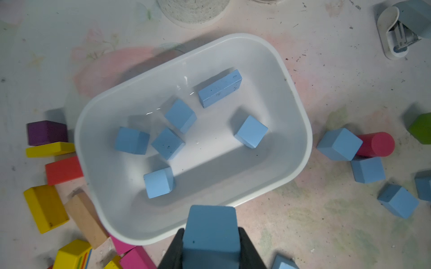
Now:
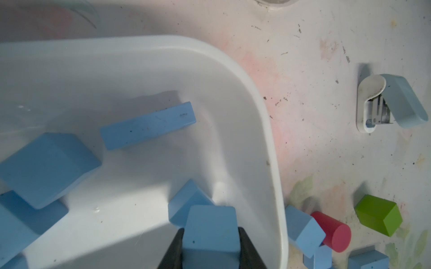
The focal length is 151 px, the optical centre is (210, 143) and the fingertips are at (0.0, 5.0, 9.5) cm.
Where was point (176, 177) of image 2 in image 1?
[236, 120]
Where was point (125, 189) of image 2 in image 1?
[210, 131]
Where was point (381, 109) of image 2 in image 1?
[403, 32]
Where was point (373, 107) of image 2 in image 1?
[396, 34]
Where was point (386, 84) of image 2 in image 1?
[399, 10]
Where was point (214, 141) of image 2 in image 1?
[255, 93]
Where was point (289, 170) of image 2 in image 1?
[321, 105]
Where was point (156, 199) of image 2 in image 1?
[227, 134]
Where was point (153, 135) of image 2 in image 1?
[221, 92]
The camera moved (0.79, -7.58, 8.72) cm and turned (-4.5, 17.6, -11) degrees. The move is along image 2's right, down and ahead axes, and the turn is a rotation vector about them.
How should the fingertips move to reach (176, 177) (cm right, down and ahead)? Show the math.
Match in image 1: (236, 120)
Lens distortion: small
Without the rotation = (236, 120) rotated by (4.5, -17.6, 11) degrees = (195, 109)
Shift in y = 109 - 177 = -68 px
Pixels from centre = 109 - 143 = -34 px
Depth = (focal length * move down - pixels from centre * move ahead) / shift = (151 * (-7.58) - (-34) * 8.72) / (-68) = (-1144.58 - (-296.48)) / (-68) = -848.1 / (-68) = 12.5 cm
Right of the camera: about -2.8 cm
Down from the camera: about 2.6 cm
Offset = (right, down, depth) - fingertips = (-2.8, 2.6, 12.5) - (0.0, 5.0, 9.5) = (-2.8, -2.4, 3.0) cm
If I closed now, would that point be between the fingertips? no
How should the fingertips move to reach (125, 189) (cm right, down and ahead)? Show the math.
Match in image 1: (210, 131)
Lens distortion: small
Without the rotation = (210, 131) rotated by (4.5, -17.6, 11) degrees = (166, 114)
Shift in y = 114 - 189 = -75 px
Pixels from centre = 114 - 143 = -29 px
Depth = (focal length * move down - pixels from centre * move ahead) / shift = (151 * (-7.58) - (-29) * 8.72) / (-75) = (-1144.58 - (-252.88)) / (-75) = -891.7 / (-75) = 11.9 cm
Right of the camera: about -6.8 cm
Down from the camera: about 3.3 cm
Offset = (right, down, depth) - fingertips = (-6.8, 3.3, 11.9) - (0.0, 5.0, 9.5) = (-6.8, -1.7, 2.4) cm
If I closed now, would that point be between the fingertips? no
